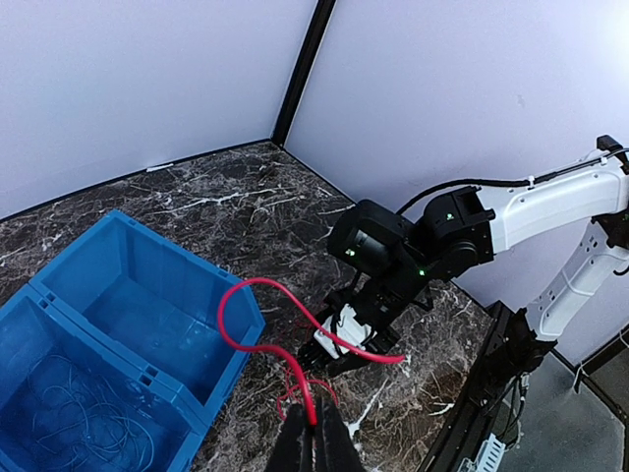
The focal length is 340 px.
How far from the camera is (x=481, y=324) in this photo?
2.022ft

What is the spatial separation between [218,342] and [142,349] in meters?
0.10

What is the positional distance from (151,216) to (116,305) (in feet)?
0.63

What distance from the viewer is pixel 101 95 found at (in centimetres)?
47.2

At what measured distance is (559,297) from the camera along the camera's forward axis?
382 millimetres

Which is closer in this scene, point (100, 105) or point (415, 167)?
point (100, 105)

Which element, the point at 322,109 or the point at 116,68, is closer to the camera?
the point at 116,68

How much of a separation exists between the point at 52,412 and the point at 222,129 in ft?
2.24

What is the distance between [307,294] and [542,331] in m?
0.38

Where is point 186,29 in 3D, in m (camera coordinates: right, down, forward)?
(-0.220, -0.379, 0.510)

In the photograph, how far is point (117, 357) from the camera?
25.9 cm

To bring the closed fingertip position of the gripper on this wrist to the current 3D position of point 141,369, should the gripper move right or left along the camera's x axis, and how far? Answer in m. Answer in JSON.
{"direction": "left", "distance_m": 0.150}

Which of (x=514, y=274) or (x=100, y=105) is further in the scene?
(x=514, y=274)

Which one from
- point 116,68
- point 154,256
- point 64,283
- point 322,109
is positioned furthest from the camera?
point 322,109

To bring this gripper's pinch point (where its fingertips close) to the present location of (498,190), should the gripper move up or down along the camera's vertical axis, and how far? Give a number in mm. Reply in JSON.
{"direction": "up", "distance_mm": 104}

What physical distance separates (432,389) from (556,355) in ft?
1.37

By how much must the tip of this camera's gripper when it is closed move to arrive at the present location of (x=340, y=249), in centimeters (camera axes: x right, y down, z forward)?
(3.3, -4.2, 25.4)

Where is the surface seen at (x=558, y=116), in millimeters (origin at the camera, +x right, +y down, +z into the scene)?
(476, -228, 484)

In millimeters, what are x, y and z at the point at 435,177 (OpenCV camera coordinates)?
(287, -133, 706)

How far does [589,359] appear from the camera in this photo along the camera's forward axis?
558mm

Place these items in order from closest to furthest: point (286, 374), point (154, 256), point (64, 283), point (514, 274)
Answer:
point (64, 283), point (154, 256), point (286, 374), point (514, 274)

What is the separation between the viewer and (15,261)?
38.1 cm

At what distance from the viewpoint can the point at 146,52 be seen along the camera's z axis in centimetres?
48.5

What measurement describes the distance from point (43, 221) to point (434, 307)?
28.64 inches

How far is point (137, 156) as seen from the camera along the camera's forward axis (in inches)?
24.54

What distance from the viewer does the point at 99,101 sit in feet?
1.56

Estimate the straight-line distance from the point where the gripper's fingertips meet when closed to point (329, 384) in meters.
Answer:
0.37
